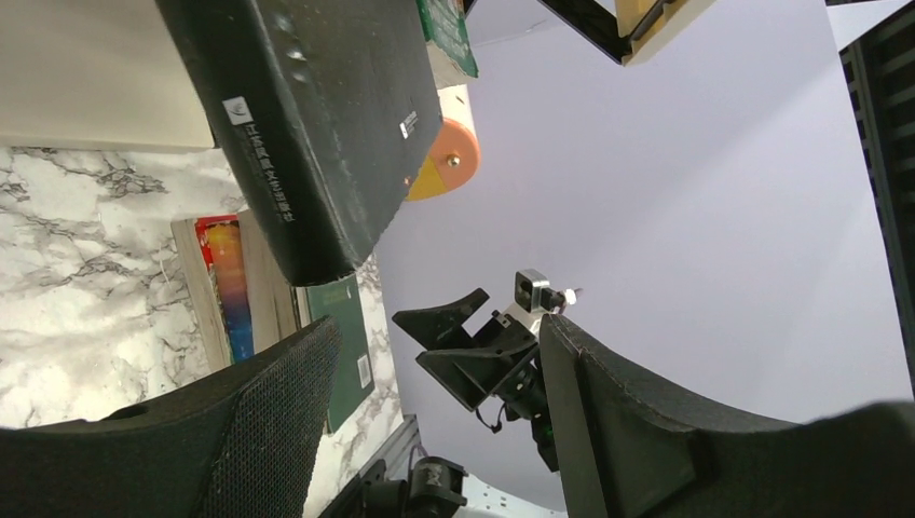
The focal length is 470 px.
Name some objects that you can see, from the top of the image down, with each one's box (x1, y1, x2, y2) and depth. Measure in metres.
1. green book: [416, 0, 478, 90], 0.297 m
2. black book: [156, 0, 441, 286], 0.088 m
3. orange and yellow object: [407, 85, 480, 201], 0.792 m

